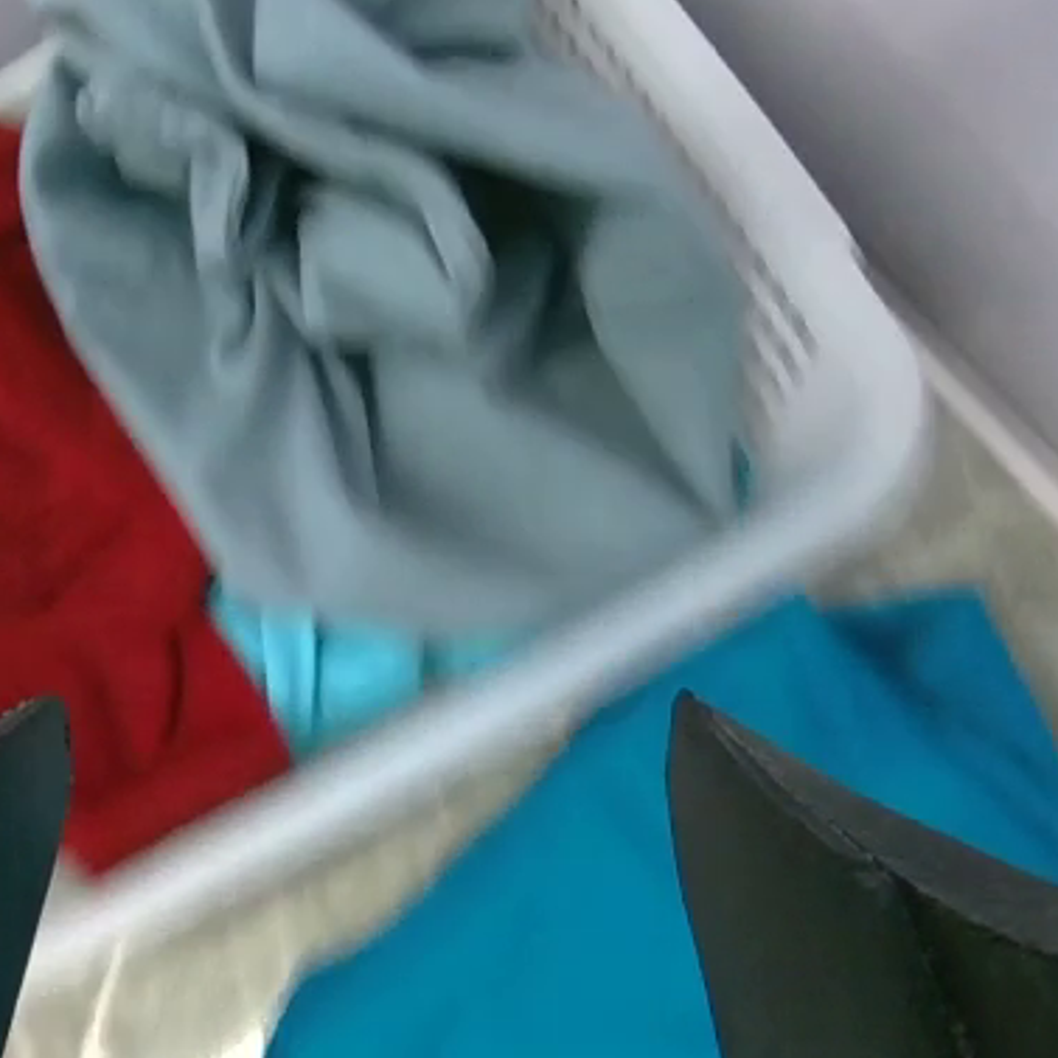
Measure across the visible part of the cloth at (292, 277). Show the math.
Actual size ≈ 18.6 cm
Edges: (43, 277), (733, 277)
Size in the image = 733 - 43 = 690 px
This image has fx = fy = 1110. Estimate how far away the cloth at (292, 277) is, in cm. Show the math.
Distance from the camera = focal length × actual size / size in the image = 1110 × 18.6 / 690 = 29.9 cm
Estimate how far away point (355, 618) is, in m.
0.295
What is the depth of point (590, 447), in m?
0.310
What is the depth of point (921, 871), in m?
0.087
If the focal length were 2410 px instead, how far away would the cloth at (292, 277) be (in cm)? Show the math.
Distance from the camera = focal length × actual size / size in the image = 2410 × 18.6 / 690 = 65.0 cm
